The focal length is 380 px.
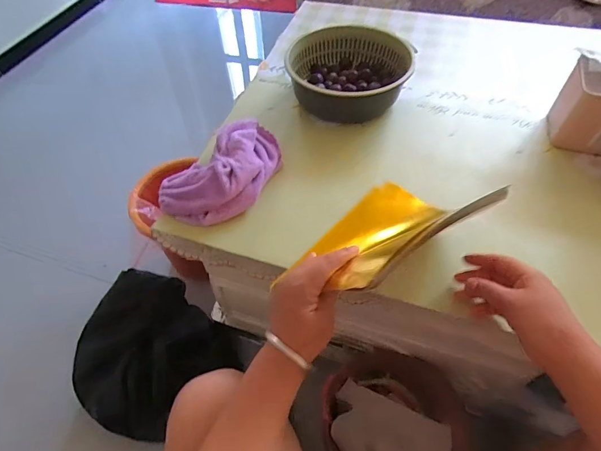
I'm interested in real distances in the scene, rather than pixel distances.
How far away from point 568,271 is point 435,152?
255 millimetres

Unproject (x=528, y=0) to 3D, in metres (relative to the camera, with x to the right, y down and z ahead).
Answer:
(0.694, -0.689, 1.201)

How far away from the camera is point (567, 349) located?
0.355 meters

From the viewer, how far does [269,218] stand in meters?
0.579

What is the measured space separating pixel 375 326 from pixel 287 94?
47.6 centimetres

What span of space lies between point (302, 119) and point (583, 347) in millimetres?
530

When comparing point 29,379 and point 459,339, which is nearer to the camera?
point 459,339

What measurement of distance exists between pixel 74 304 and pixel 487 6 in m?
1.766

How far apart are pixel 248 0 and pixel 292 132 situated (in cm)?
193.8

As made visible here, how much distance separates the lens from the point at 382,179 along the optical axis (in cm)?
62.3

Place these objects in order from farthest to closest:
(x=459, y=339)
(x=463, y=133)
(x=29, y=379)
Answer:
(x=29, y=379) > (x=463, y=133) > (x=459, y=339)

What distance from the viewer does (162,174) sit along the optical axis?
1.015 metres

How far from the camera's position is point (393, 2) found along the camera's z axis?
1289 millimetres

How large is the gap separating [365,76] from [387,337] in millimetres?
484

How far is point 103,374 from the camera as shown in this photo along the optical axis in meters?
0.813

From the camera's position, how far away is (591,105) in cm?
58.3

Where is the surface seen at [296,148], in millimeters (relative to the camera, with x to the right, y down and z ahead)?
(-8, -135, 658)

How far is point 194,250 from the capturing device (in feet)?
1.887

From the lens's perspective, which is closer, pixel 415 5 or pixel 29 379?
pixel 29 379

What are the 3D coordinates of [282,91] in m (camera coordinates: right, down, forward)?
(-0.037, -0.269, 0.752)

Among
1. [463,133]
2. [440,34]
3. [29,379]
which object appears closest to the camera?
[463,133]

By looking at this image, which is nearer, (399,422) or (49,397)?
(399,422)

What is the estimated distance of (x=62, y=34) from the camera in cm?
219.8
